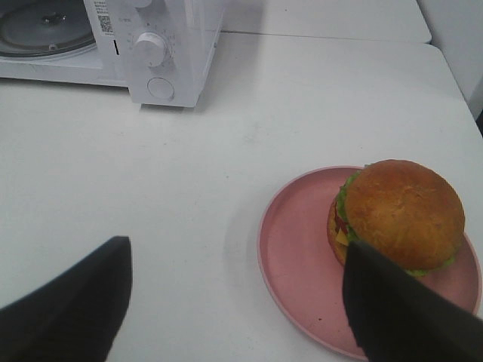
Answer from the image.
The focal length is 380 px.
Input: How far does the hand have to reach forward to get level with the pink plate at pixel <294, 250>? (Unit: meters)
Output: About 0.237 m
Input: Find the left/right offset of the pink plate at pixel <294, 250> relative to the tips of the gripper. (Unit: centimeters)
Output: Right 6.0 cm
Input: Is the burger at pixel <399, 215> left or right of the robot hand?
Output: Right
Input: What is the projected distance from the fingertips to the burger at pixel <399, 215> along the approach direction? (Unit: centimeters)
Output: About 15.9 cm
